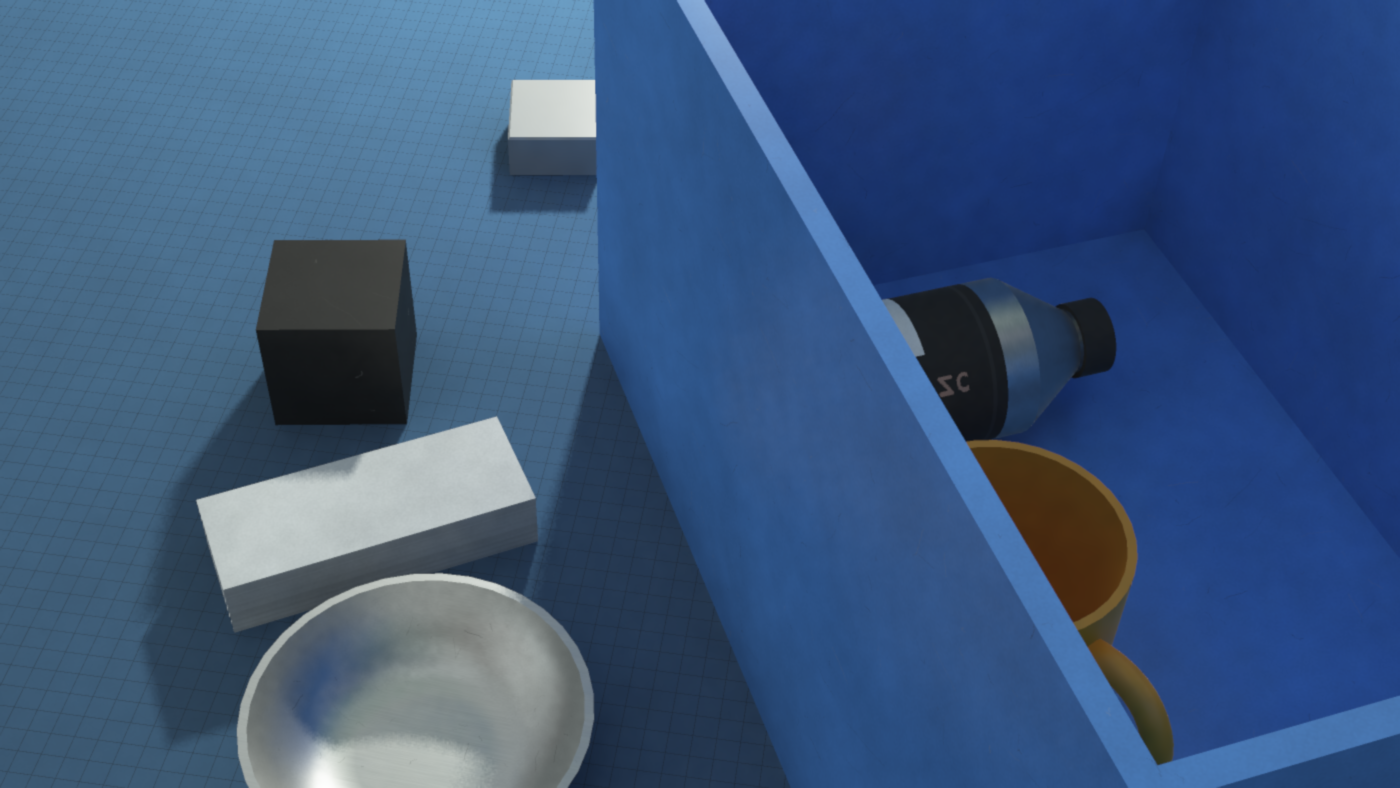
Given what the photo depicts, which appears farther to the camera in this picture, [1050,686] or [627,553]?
[627,553]

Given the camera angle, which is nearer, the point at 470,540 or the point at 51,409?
the point at 470,540

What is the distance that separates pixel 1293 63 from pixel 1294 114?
0.063 feet

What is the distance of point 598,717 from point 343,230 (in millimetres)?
283

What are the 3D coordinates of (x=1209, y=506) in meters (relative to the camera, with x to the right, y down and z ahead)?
(0.196, 0.043, 0.680)

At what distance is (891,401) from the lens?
0.420 m

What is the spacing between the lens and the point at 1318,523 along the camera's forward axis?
2.217ft

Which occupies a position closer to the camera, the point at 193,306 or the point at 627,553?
the point at 627,553

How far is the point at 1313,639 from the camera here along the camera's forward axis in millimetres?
637

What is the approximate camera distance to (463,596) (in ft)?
2.014

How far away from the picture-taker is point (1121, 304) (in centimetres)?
76.1

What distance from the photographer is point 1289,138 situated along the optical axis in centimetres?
67.6

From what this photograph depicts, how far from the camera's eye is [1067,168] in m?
0.753

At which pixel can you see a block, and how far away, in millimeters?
(338, 332), 667 millimeters

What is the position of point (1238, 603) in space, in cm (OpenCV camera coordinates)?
(19.7, 7.7, 64.7)

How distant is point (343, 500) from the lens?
0.642 meters

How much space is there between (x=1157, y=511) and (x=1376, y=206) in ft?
0.452

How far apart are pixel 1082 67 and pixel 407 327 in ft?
0.955
